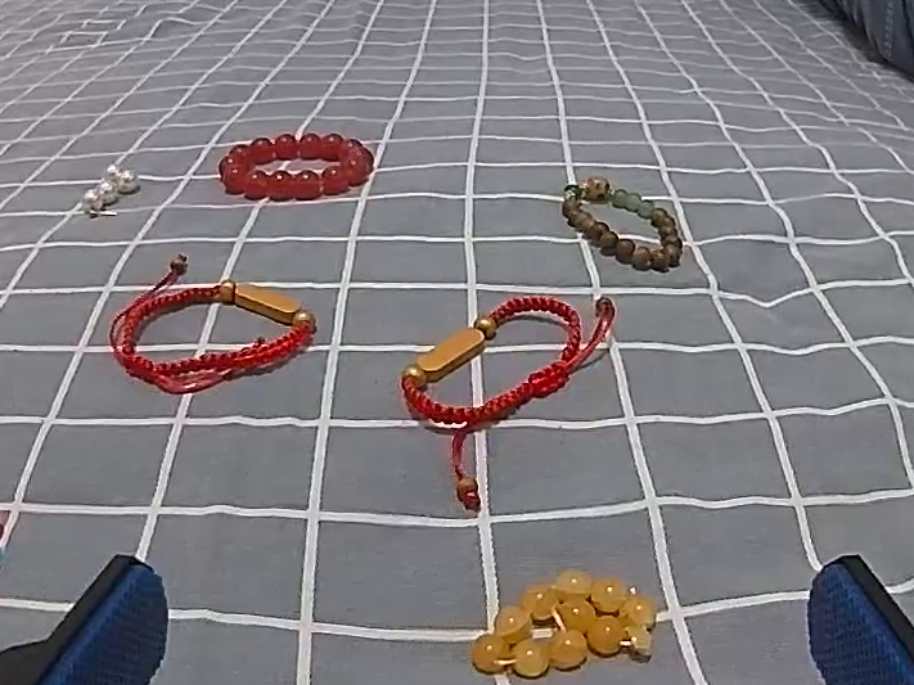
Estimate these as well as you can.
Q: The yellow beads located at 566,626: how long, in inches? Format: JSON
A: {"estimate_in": 1.9}
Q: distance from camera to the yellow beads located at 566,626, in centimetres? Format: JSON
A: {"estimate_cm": 19.3}
